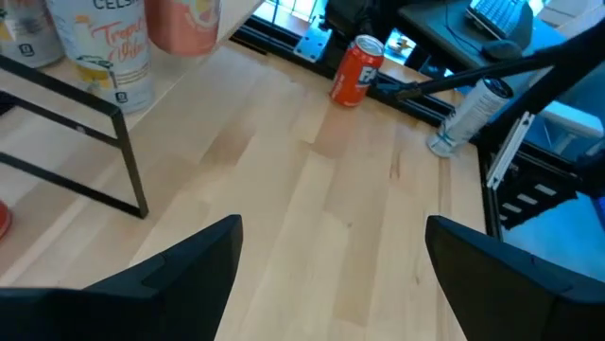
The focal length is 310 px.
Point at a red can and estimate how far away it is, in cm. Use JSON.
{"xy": [357, 68], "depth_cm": 51.7}
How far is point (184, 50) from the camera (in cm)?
27.0
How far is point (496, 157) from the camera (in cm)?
59.3
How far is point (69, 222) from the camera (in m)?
0.338
